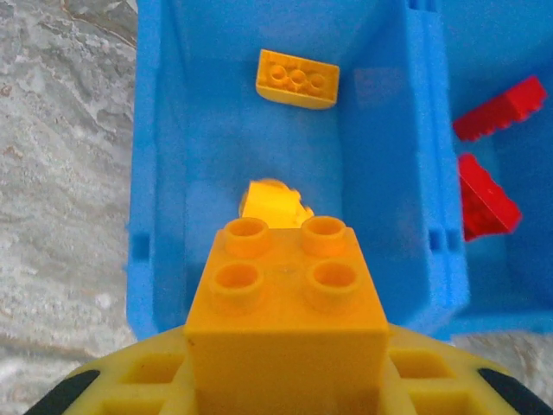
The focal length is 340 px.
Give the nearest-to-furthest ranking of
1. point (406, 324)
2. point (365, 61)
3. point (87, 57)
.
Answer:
point (406, 324), point (365, 61), point (87, 57)

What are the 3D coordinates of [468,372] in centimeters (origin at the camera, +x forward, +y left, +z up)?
(6.1, -3.4, -3.0)

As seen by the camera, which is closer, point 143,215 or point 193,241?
point 143,215

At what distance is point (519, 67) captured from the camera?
286 millimetres

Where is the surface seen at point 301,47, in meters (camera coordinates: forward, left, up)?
(0.265, -0.017, 0.126)

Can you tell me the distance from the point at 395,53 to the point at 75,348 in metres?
0.288

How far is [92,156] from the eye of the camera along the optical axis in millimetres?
254

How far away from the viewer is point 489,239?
29.9 centimetres

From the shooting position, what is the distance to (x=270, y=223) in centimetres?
20.7

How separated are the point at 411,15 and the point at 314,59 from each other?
10.2 centimetres

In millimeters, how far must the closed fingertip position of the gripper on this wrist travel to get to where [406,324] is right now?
124

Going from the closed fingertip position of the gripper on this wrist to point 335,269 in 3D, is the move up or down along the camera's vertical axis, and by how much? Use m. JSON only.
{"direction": "up", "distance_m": 0.023}

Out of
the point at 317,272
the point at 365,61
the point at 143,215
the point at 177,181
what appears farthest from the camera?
the point at 365,61

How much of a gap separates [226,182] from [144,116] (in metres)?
0.116

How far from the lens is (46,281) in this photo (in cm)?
23.7

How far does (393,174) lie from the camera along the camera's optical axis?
0.204 metres

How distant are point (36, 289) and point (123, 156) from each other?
4.37 inches

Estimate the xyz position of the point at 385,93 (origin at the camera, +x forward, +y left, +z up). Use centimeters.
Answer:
(21.3, -6.6, 7.2)

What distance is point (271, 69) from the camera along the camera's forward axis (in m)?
0.265

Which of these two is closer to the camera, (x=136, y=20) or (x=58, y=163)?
(x=58, y=163)

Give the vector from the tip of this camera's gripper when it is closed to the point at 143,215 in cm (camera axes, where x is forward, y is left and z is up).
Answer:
(5.7, 6.2, 3.2)

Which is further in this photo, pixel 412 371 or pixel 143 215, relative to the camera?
pixel 143 215

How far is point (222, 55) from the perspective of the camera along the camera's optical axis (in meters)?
0.278

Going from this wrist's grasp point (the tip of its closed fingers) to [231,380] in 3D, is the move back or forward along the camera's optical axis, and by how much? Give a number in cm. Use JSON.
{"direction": "back", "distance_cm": 3.5}

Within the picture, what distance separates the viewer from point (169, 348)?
0.232 ft

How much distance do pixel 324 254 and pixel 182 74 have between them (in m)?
0.220

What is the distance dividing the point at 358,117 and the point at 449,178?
9.8 centimetres
